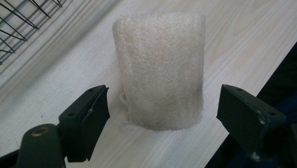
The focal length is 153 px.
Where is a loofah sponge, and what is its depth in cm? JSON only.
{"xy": [161, 70], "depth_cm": 9.1}
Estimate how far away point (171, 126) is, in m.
0.10
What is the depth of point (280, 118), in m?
0.06
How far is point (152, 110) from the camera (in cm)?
9.7
